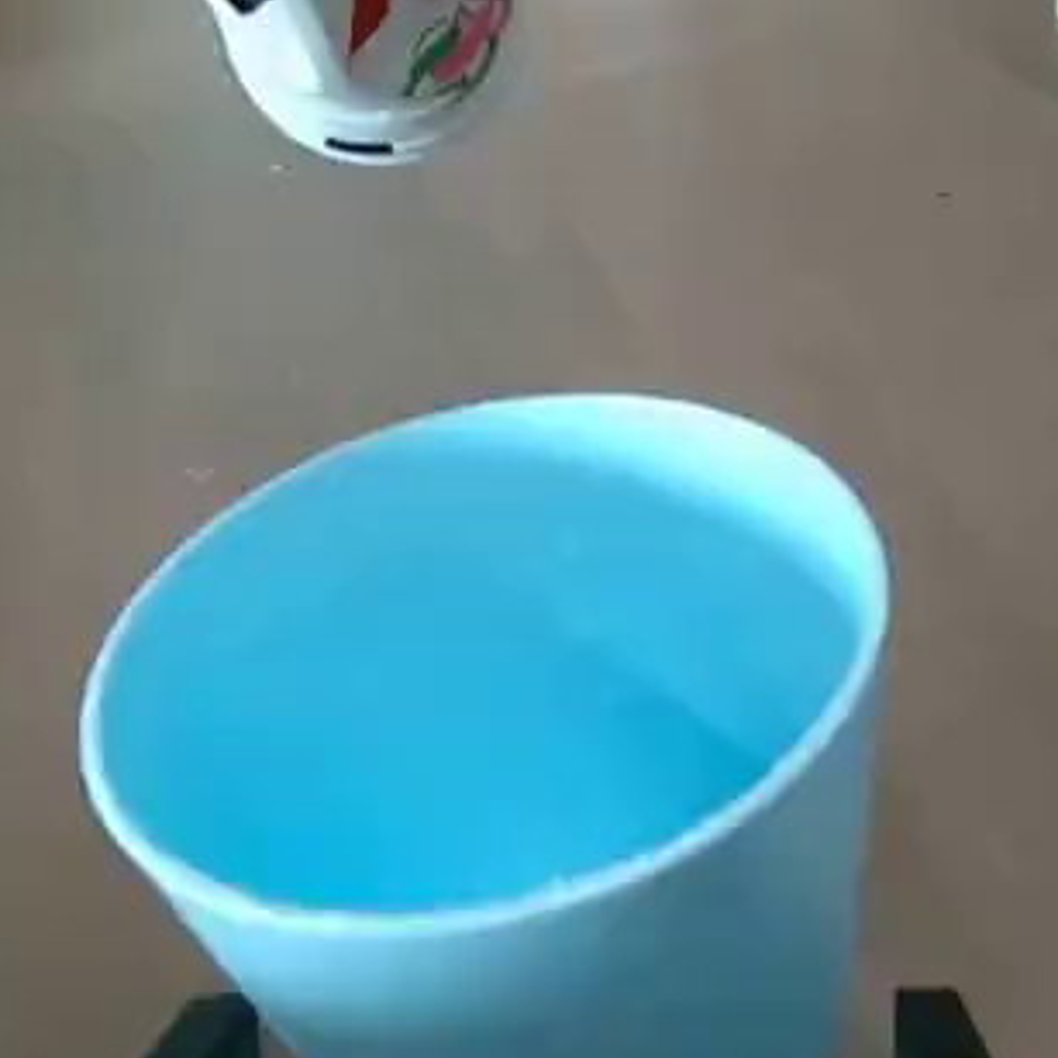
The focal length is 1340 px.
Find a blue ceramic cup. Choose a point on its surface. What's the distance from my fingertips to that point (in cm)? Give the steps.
Where the fingertips would meet: at (586, 1024), depth: about 15.6 cm
Blue ceramic cup: at (484, 739), depth: about 17.0 cm
Ahead = object depth - fingertip depth = 17.0 - 15.6 = 1.4 cm
Right of the fingertips: about -1.4 cm
Down from the fingertips: about -3.1 cm
Total distance = sqrt(ahead^2 + right^2 + down^2) = sqrt(1.4^2 + (-1.4)^2 + (-3.1)^2) = 3.7 cm
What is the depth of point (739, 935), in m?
0.118
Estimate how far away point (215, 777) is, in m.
0.141
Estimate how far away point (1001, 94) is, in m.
0.450
